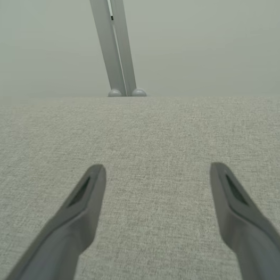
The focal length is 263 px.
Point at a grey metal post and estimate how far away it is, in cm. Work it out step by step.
Location: (106, 24)
Edge pixels: (96, 31), (126, 25)
Size in pixels = √((126 - 96)² + (31 - 25)²) = 31 px
Actual size ≈ 7.5 cm
Distance from the camera = focal length × actual size / size in pixels = 263 × 7.5 / 31 = 63.6 cm
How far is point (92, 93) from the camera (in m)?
0.74
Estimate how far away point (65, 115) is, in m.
0.34
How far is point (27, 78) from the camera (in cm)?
75.6
